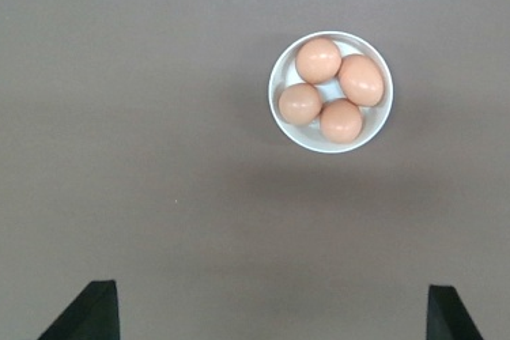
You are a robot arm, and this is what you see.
1. Which way should the wrist camera pan, left or right, to bring the orange-brown egg near 361,80 to the middle of the image?
Right.
2. Suppose you set the top egg near 318,57 and the white bowl near 286,75 one over the other. Which one could fully conceal the other beneath it, the top egg near 318,57 or the white bowl near 286,75?
The white bowl.
